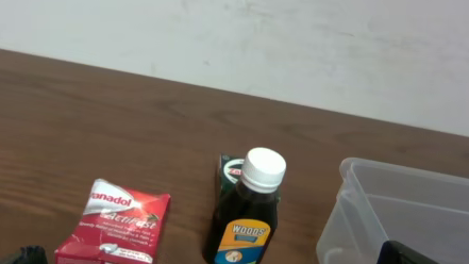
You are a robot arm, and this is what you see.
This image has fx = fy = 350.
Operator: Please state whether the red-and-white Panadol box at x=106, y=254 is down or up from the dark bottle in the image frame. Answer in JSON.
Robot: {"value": "down"}
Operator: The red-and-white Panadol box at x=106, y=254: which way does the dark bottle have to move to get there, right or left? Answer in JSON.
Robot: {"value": "left"}
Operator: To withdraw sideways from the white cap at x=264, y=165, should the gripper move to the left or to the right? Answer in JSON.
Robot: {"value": "left"}
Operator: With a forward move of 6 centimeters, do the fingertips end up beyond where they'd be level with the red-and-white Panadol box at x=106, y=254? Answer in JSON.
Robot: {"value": false}
